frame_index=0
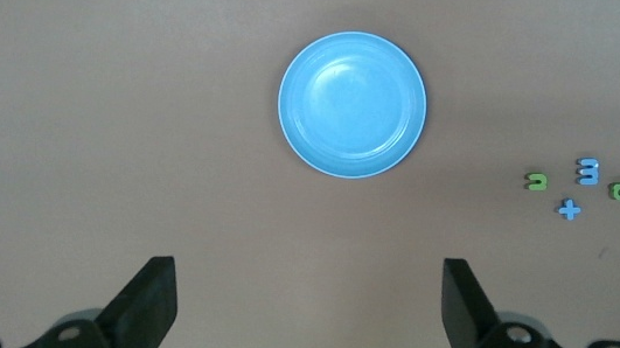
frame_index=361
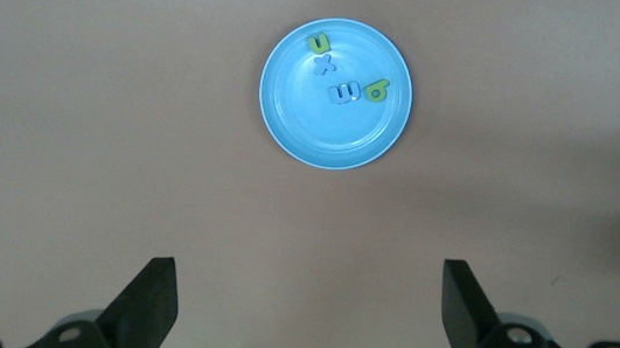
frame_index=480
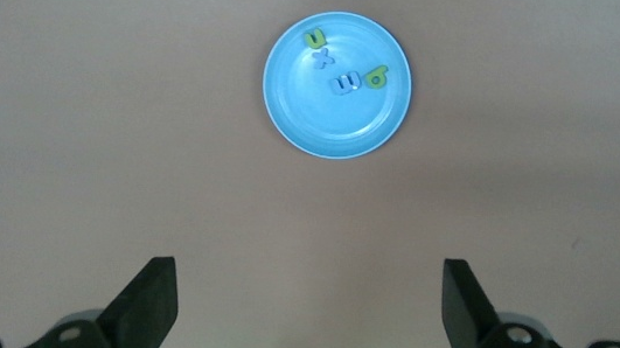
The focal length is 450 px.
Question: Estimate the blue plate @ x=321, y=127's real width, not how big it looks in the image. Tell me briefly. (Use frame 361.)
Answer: The blue plate @ x=321, y=127 measures 0.202 metres across.

